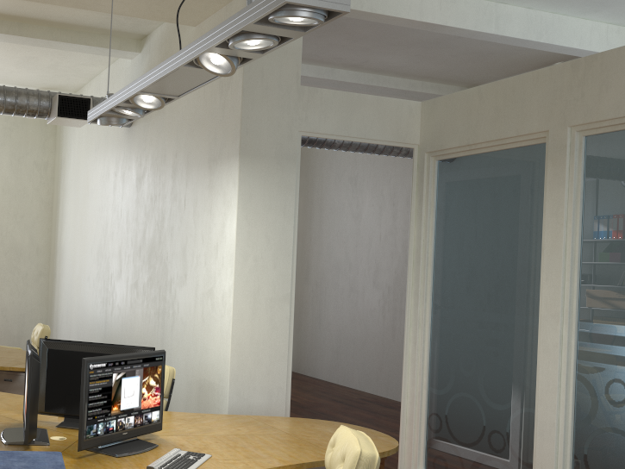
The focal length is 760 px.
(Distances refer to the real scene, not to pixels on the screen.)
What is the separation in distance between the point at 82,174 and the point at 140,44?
8.88 ft

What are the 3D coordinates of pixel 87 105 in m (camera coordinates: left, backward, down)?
(2.46, -8.26, -1.45)

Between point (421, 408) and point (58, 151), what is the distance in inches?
302

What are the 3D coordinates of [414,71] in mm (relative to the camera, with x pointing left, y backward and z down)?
(-1227, -10352, -2052)

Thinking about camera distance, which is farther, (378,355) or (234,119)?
(378,355)

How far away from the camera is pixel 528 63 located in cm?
1002

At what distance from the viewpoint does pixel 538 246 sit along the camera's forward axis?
627 cm

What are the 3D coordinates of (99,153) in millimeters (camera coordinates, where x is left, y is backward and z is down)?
(2808, -9976, -1098)

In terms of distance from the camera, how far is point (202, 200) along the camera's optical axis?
22.9 feet

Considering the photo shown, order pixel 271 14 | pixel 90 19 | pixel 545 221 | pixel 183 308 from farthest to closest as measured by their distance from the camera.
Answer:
pixel 90 19
pixel 183 308
pixel 545 221
pixel 271 14

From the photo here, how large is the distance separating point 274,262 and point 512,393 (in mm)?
2053

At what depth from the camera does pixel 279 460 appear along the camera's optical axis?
4.42 m

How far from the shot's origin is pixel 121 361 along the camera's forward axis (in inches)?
168

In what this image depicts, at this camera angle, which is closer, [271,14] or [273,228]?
[271,14]

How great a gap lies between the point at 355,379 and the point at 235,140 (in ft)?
23.8

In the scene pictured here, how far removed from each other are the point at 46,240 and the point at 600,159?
889 centimetres

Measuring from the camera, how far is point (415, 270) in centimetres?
728

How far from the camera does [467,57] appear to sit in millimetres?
9711

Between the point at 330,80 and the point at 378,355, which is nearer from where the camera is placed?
the point at 330,80

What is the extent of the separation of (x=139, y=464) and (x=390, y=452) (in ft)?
5.66

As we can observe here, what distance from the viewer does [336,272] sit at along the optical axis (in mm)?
13527

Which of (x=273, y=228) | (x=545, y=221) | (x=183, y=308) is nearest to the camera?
(x=545, y=221)

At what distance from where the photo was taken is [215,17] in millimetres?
6970
